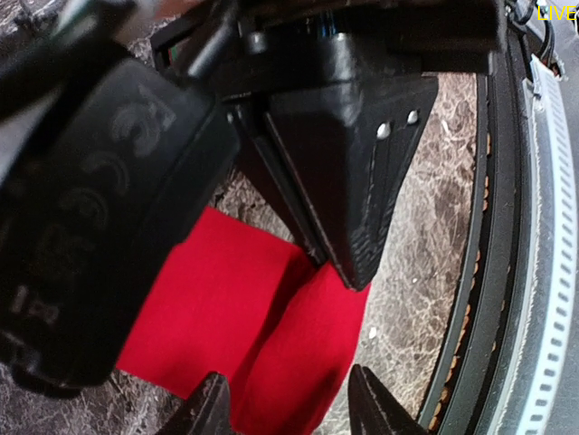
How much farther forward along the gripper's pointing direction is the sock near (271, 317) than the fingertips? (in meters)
Looks like 0.035 meters.
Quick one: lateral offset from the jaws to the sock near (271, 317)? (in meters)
0.006 meters left.
